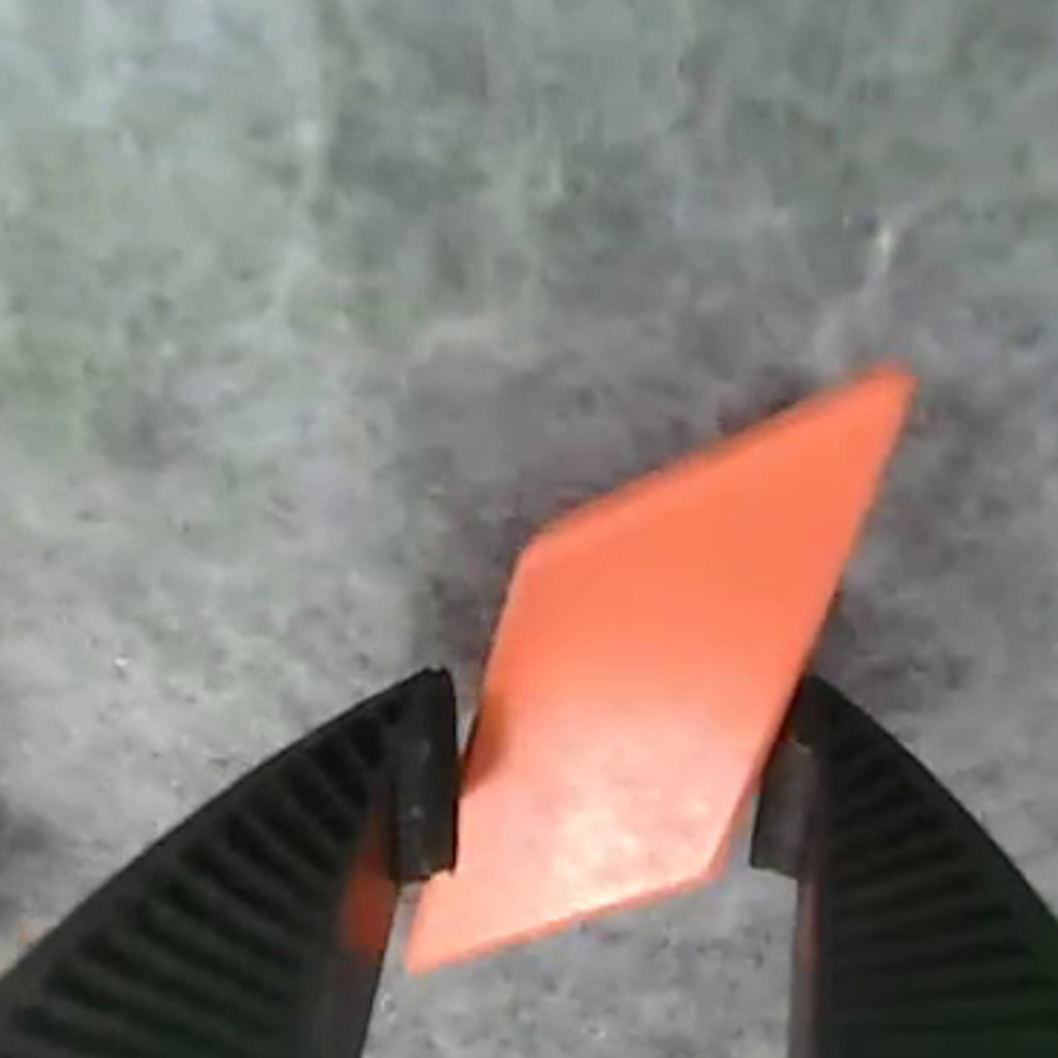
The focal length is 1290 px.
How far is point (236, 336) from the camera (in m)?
0.107
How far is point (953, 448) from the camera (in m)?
0.109
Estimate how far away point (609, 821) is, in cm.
11.6
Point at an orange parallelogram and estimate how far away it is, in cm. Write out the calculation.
Position in the image: (669, 675)
Edges: (503, 610), (780, 721)
Apparent size = sqrt((780 - 503)^2 + (721 - 610)^2) = 298 px
True size: about 2.5 cm
Distance from the camera = focal length * true size / apparent size = 1290 * 2.5 / 298 = 10.8 cm
